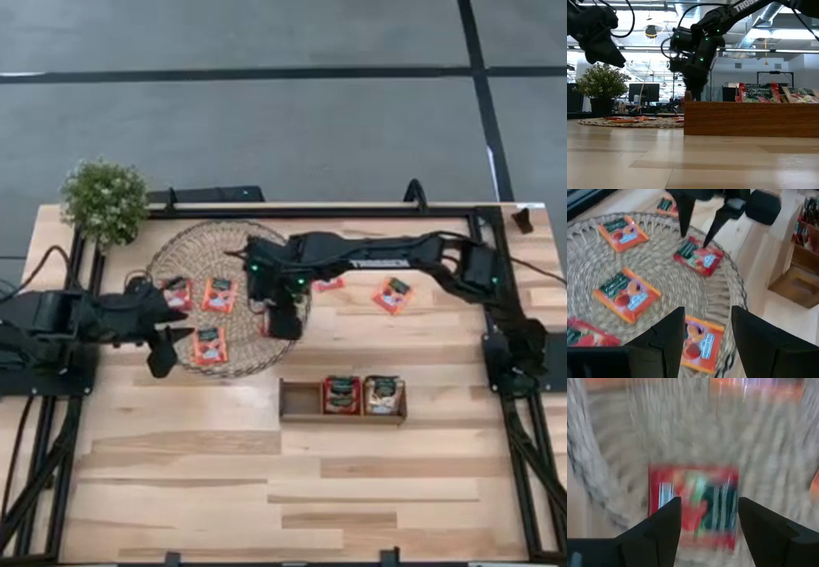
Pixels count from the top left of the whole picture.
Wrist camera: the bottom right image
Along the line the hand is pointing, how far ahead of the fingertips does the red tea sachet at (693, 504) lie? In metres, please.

0.026 metres in the pointing direction.

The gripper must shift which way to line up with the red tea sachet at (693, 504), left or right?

It's left for the red tea sachet at (693, 504).

